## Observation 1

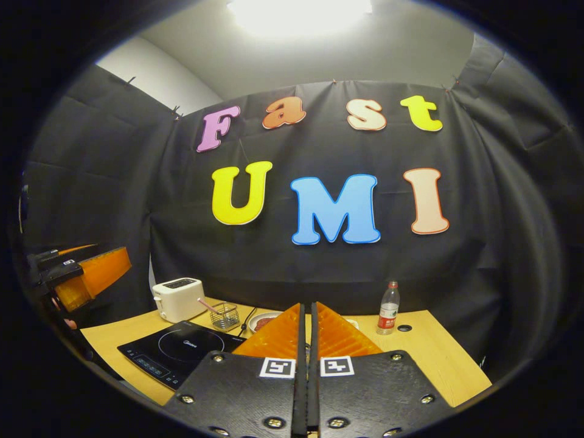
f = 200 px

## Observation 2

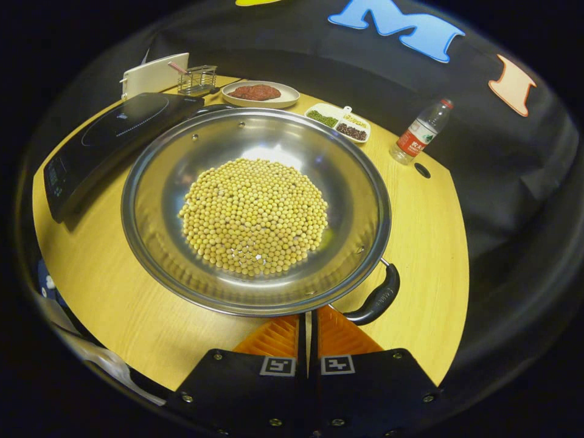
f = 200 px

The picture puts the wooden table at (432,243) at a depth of 271 mm.
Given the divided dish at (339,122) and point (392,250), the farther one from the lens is the divided dish at (339,122).
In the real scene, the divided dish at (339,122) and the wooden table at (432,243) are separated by 359 mm, point to point.
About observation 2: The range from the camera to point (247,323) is 162 mm.
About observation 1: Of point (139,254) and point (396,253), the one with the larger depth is point (139,254).
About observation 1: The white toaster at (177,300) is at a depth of 583 mm.
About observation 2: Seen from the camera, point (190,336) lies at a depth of 140 mm.
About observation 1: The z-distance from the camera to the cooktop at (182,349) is 347 mm.
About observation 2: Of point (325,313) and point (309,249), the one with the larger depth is point (309,249).
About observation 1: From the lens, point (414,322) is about 525 mm away.
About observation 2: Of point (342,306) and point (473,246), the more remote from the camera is point (473,246).
